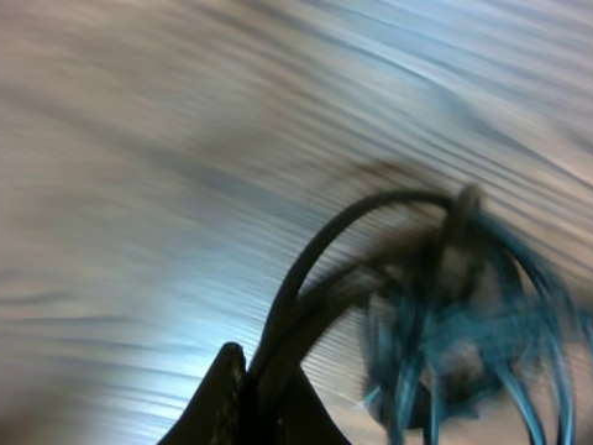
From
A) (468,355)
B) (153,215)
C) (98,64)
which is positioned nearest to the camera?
(98,64)

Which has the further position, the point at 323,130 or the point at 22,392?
the point at 22,392

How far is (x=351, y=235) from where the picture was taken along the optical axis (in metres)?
0.185

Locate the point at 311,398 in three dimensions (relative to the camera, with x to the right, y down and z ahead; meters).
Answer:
(0.002, 0.030, 0.068)

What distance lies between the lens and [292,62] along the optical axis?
0.525 feet

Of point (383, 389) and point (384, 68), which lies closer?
point (384, 68)

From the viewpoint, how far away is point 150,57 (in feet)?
0.515

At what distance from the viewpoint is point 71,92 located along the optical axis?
6.31 inches

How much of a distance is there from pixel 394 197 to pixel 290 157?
0.160 feet

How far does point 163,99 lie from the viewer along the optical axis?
16.3cm

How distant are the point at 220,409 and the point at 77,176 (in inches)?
5.89

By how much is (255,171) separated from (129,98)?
61 mm

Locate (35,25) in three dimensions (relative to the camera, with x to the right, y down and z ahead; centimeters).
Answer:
(-10.5, -7.9, 15.1)

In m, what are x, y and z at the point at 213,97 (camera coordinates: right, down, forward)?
(-0.035, -0.052, 0.163)

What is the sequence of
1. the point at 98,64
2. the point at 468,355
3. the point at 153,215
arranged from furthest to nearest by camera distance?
the point at 468,355 → the point at 153,215 → the point at 98,64

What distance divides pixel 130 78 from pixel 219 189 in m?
0.059

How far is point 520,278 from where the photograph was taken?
0.192m

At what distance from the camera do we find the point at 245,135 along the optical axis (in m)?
0.169

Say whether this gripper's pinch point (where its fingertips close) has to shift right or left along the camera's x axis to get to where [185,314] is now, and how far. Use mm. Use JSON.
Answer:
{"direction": "left", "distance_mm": 47}

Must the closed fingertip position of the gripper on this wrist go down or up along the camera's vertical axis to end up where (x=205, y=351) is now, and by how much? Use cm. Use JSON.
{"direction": "down", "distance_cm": 3.4}

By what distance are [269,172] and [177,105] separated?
48mm

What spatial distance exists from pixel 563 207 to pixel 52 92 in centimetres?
22.6

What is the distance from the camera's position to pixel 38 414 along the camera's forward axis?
219 mm

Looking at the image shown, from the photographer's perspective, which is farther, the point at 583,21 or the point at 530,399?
the point at 530,399

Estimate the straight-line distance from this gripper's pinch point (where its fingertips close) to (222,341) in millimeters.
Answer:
117

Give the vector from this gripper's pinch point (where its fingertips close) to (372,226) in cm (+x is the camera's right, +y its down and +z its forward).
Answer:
(4.3, -3.2, 8.9)

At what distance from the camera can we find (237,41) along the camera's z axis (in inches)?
6.16
